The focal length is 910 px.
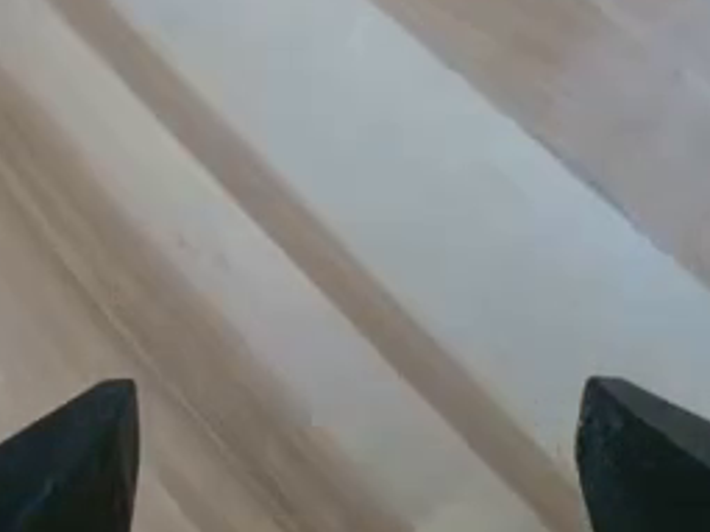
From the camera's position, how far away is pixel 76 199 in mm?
174

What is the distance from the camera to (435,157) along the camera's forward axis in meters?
0.162

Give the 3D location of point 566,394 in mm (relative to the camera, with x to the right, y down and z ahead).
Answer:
(34, 21, 150)

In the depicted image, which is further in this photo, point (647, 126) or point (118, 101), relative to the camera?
point (118, 101)

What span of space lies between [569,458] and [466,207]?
4.5 centimetres

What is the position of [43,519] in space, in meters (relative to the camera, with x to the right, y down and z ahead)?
(-0.026, 0.021, 0.074)

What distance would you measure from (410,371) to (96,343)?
59 mm

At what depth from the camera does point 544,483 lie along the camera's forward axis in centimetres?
14.8

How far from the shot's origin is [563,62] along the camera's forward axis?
16.1cm

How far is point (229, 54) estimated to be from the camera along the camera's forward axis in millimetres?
174

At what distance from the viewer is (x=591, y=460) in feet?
0.344

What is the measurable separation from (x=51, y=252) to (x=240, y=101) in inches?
1.86

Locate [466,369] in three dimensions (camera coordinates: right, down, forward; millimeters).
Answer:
(18, 17, 154)

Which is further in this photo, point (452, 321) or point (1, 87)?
point (1, 87)

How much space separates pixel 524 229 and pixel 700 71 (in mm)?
39

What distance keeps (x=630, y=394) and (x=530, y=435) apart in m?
0.048

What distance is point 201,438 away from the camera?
160 millimetres

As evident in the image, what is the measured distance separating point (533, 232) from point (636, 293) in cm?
1.9

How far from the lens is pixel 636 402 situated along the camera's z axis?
100 millimetres

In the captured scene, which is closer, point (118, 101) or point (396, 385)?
point (396, 385)

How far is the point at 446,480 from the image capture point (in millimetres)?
151
